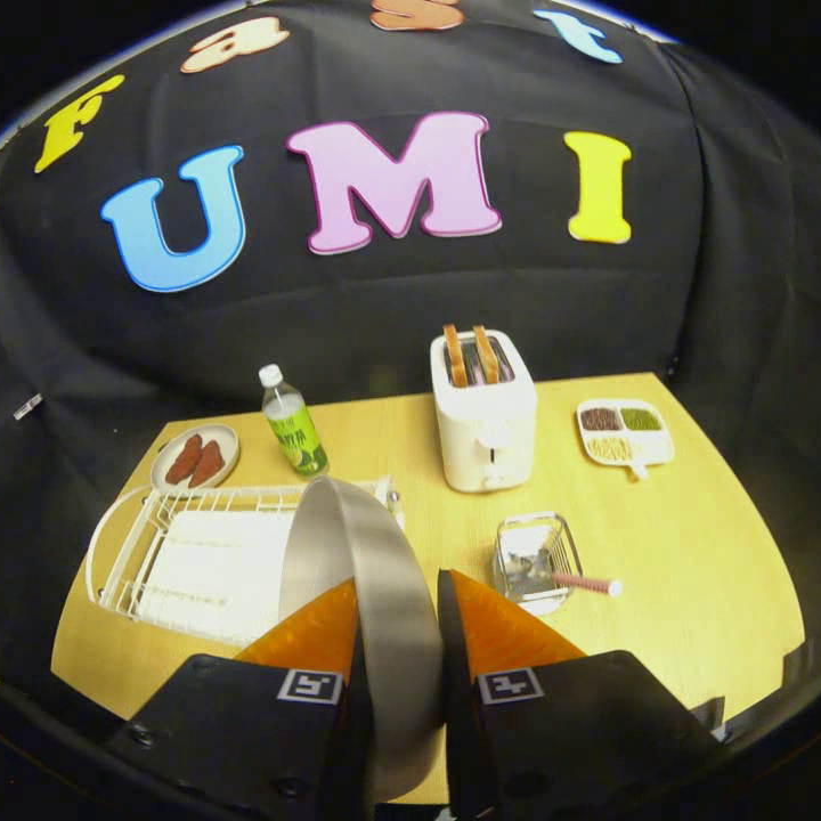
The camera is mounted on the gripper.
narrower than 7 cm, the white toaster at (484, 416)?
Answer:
no
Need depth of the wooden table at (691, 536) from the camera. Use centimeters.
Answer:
35.8
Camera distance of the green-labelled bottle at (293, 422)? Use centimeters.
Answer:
47.5
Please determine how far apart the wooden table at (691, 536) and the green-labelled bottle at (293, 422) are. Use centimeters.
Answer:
55.0
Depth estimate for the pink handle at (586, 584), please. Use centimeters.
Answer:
26.6
